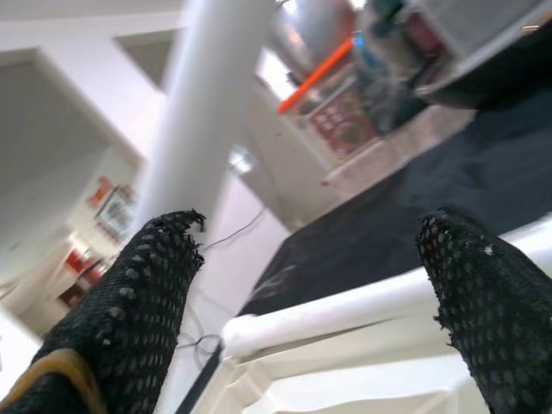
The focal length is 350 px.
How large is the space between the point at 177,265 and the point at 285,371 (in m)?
0.284

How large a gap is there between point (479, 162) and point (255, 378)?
1.174ft

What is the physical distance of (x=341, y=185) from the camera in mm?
1106

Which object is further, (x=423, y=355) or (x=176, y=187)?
(x=423, y=355)

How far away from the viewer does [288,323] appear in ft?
1.054

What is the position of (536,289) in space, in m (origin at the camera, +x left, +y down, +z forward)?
(-0.045, 0.015, 0.061)

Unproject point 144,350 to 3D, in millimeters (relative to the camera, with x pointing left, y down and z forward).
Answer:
(24, 27, 63)

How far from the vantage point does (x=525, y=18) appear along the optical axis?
0.456 m

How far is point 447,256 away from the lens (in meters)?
0.083

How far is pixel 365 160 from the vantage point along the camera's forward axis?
1.034 meters

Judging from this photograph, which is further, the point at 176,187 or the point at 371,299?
the point at 371,299

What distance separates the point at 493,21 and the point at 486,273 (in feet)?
1.820

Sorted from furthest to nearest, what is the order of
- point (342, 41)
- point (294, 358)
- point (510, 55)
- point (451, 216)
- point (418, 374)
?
point (342, 41), point (510, 55), point (294, 358), point (418, 374), point (451, 216)

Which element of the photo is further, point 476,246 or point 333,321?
point 333,321

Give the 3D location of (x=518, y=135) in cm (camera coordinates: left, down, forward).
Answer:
(-28.1, -7.9, 40.8)

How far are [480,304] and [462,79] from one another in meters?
0.568

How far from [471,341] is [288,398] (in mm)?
273

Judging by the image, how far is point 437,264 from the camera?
0.287ft

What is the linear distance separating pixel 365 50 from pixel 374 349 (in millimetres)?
845

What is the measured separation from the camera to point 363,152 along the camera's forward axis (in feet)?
3.400

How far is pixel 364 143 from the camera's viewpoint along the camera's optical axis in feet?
3.407

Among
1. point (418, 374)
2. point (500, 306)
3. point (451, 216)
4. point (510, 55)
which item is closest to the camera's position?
point (500, 306)

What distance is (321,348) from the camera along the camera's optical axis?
296mm
